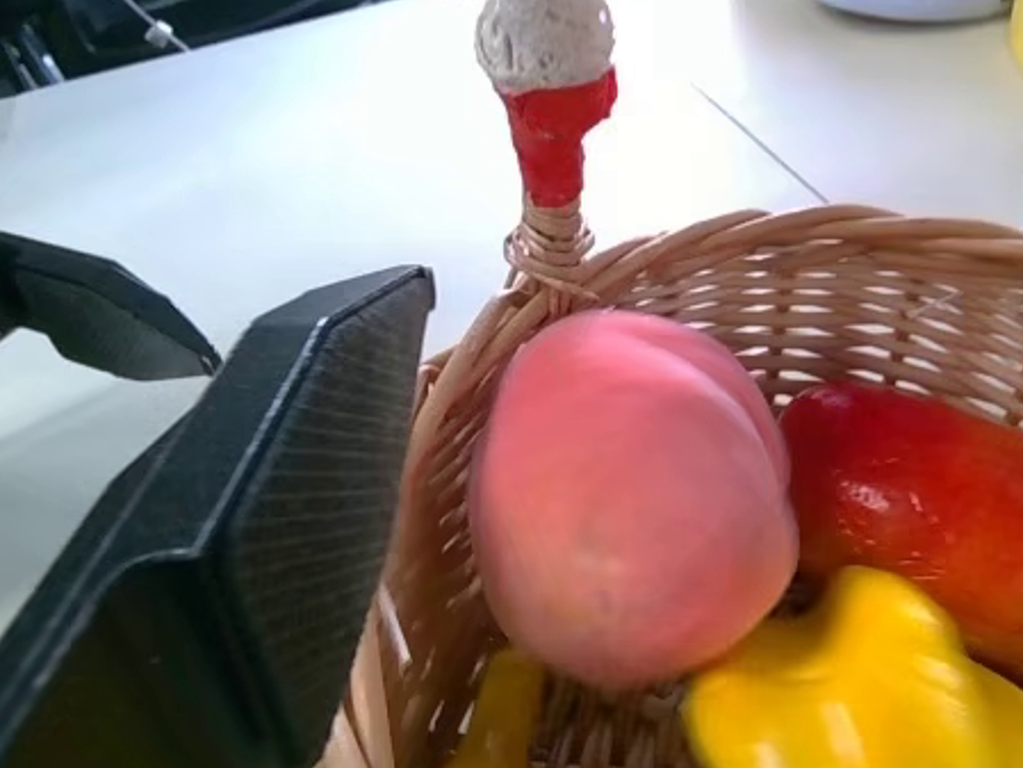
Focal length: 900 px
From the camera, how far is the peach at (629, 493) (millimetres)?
165
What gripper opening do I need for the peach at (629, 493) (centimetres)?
6.4
